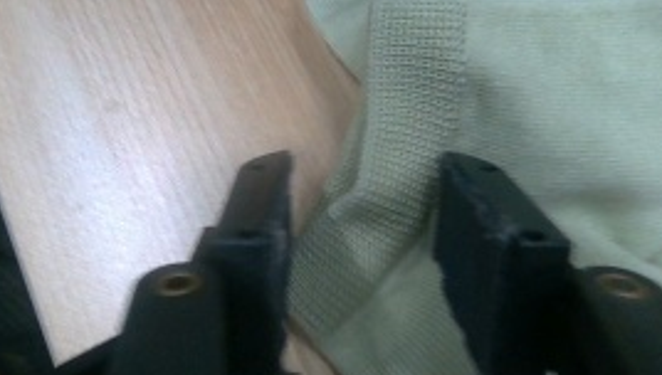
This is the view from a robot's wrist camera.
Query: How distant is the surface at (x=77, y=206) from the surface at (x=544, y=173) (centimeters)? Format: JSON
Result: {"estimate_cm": 9.4}
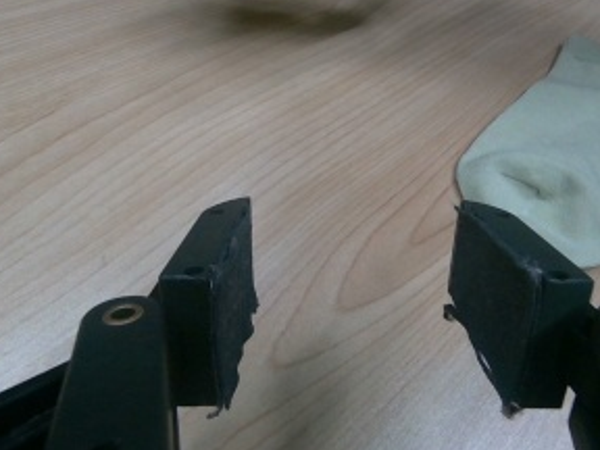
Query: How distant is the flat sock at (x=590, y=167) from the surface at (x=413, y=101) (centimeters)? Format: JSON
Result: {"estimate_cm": 8.2}
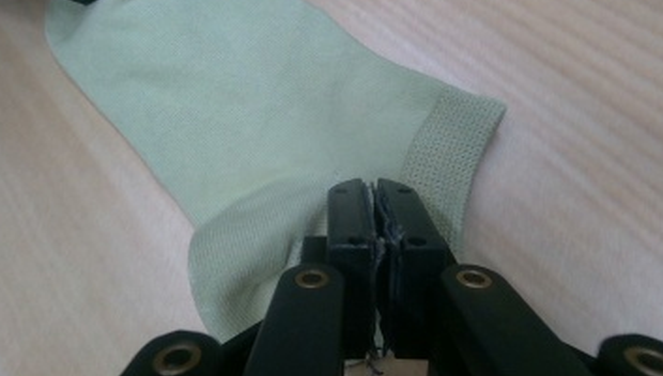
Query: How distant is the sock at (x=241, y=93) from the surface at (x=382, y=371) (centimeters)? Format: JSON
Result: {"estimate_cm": 8.6}
